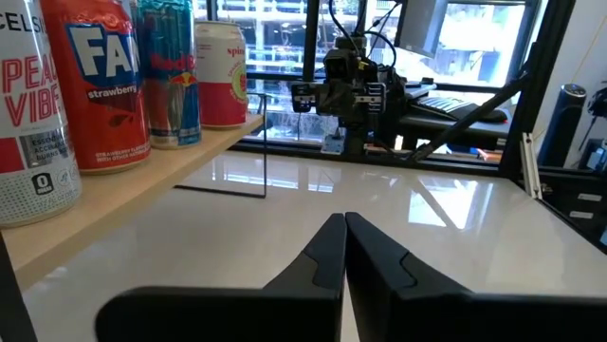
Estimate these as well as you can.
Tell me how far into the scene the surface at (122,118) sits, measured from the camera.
22.3 centimetres

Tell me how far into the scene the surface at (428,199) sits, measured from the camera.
57.5 centimetres

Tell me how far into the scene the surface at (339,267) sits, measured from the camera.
6.7 centimetres

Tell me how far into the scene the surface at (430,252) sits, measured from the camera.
41.9 centimetres

